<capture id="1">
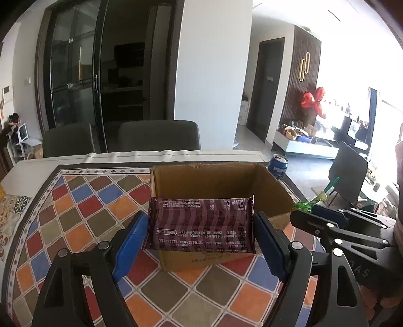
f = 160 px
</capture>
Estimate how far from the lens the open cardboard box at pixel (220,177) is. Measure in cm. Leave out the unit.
32.5
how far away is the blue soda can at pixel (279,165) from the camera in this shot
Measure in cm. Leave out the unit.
44.6
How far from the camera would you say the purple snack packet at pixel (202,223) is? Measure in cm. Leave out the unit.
10.9
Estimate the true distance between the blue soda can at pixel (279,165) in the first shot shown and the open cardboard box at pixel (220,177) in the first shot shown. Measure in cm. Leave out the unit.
23.5
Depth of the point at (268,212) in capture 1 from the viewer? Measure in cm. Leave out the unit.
30.1
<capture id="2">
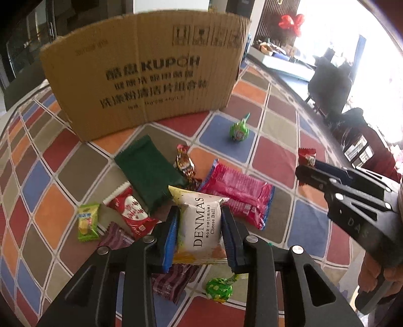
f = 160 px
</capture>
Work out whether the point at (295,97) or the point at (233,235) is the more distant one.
point at (295,97)
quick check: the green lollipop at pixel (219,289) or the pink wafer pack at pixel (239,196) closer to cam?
green lollipop
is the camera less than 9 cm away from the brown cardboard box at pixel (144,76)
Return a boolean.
false
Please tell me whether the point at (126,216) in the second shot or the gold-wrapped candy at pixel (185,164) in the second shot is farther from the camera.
gold-wrapped candy at pixel (185,164) in the second shot
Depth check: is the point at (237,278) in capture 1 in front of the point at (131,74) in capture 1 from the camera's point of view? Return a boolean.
true
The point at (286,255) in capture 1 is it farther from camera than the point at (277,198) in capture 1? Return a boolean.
false
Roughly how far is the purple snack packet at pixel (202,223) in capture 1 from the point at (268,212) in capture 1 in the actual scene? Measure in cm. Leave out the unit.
24.6
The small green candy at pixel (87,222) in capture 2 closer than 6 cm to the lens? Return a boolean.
false
